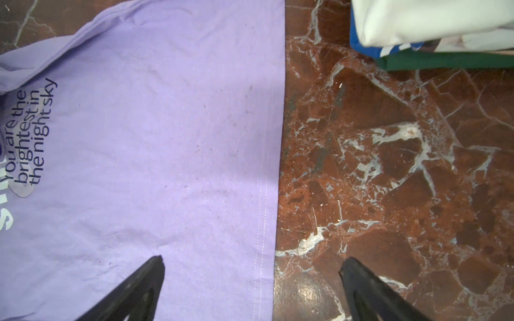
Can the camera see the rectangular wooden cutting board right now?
No

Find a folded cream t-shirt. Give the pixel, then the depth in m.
(431, 19), 0.12 m

